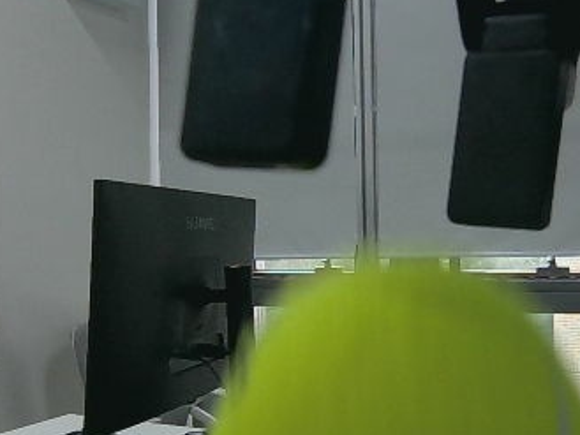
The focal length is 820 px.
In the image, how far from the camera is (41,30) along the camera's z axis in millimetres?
2516

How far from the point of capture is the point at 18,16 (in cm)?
244.2

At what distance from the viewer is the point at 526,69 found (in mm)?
208

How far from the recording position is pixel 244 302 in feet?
4.000

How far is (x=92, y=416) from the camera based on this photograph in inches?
38.69

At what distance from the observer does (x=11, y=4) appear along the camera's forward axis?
2.424 m

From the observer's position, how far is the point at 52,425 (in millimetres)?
1635
